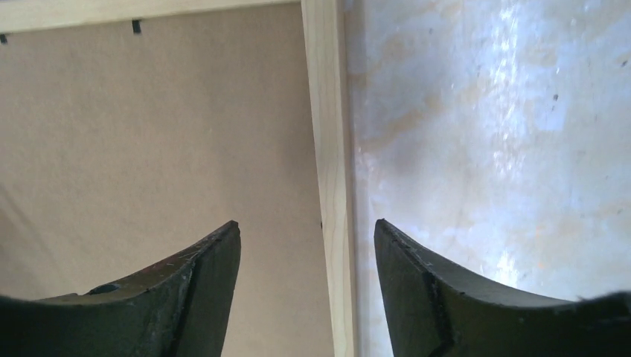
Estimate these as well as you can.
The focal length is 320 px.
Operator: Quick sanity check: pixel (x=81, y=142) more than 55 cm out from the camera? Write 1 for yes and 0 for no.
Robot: 0
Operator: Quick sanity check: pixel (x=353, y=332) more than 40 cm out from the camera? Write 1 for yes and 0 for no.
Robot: 0
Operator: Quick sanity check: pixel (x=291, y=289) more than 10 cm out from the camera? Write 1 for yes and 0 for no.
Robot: 1
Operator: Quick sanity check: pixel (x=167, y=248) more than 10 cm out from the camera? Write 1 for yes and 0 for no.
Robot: 1
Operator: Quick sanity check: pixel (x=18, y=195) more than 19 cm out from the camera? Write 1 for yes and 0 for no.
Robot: 1
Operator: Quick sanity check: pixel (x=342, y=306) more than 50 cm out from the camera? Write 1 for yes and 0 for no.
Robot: 0
